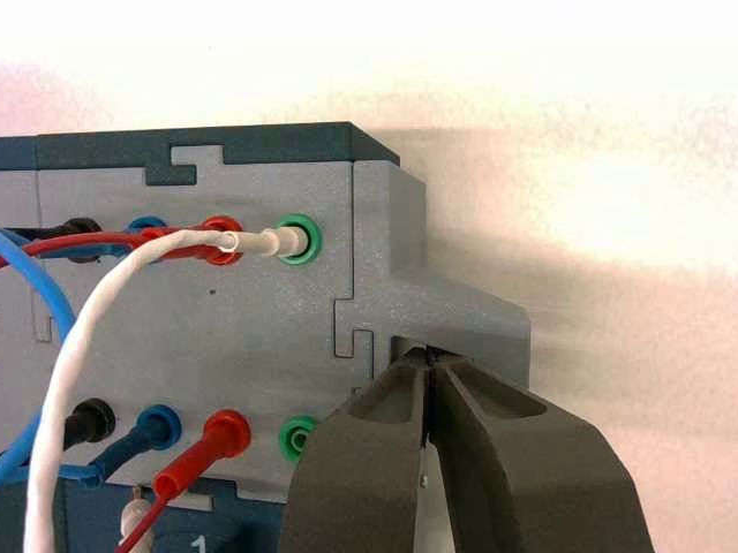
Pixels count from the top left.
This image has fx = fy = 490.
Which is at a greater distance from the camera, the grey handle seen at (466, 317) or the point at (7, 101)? My answer is the point at (7, 101).
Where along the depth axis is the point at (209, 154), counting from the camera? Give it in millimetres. 155 mm, roughly.
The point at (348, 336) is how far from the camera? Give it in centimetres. The camera is 14.8 cm from the point at (348, 336).
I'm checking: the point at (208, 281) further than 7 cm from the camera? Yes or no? yes
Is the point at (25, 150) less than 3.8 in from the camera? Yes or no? no
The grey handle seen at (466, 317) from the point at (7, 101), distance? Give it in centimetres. About 25.9 cm, straight-line.
